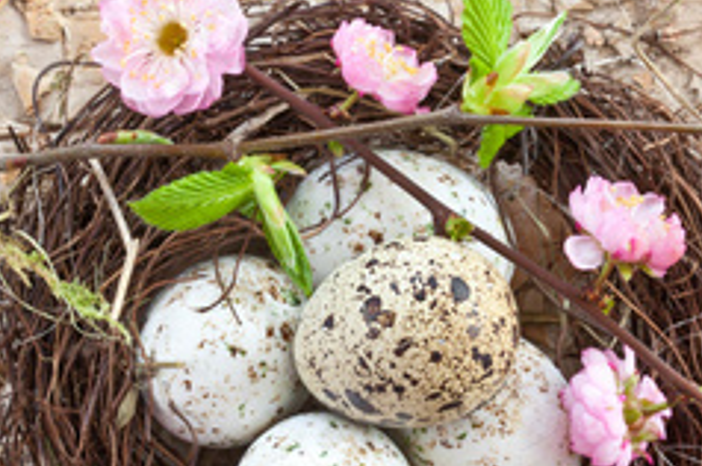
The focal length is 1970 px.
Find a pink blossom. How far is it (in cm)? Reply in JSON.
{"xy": [172, 36], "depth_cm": 26.1}
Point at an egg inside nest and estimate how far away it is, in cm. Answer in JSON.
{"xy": [408, 334], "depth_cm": 25.9}
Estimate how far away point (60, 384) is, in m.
0.286
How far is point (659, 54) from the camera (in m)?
0.310
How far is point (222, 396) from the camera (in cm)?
27.5
